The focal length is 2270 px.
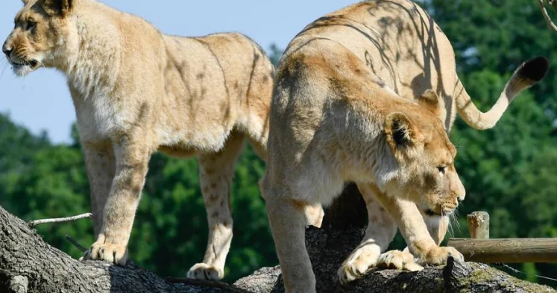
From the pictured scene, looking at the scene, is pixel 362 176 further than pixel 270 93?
No

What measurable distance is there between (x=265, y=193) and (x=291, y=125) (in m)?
0.60

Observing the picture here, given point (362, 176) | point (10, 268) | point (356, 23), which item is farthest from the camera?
point (356, 23)

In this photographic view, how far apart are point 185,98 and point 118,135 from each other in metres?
1.61

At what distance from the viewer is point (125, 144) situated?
1611cm

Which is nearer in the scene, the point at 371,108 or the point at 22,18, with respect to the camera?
the point at 371,108

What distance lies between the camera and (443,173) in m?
13.4

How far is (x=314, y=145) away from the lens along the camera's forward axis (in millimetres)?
13219

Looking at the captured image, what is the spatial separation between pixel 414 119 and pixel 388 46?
2.87m

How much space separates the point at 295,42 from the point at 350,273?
1.63 meters

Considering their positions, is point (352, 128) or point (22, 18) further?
point (22, 18)

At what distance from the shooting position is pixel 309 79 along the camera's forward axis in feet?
44.2

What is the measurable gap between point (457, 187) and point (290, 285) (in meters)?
1.15

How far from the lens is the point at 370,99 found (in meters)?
13.3

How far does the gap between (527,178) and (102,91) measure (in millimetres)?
62698

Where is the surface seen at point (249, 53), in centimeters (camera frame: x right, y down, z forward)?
(-24, -77, 1894)

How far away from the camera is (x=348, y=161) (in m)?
13.3

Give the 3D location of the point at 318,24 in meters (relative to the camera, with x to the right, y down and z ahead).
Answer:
(0.27, -0.84, 15.59)

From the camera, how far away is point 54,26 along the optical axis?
54.8 feet

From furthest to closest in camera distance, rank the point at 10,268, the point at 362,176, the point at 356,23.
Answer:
the point at 356,23 → the point at 362,176 → the point at 10,268

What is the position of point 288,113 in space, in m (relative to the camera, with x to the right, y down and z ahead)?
(0.06, -0.19, 13.45)

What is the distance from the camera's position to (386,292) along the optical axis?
13.3m

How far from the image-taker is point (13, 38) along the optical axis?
16669mm
